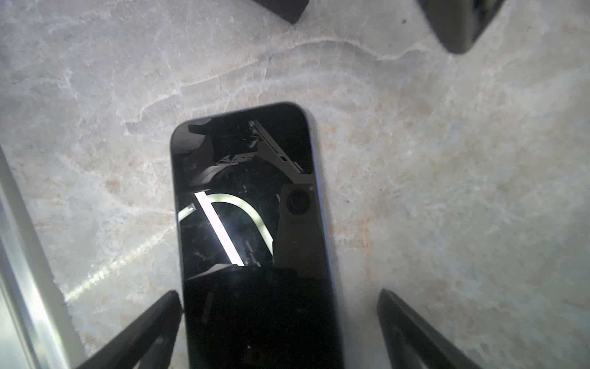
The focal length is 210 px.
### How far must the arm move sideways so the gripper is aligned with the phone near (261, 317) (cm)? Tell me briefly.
Estimate: 0.7 centimeters left.

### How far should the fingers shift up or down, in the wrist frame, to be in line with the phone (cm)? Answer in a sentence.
Jog 0.8 centimeters down.

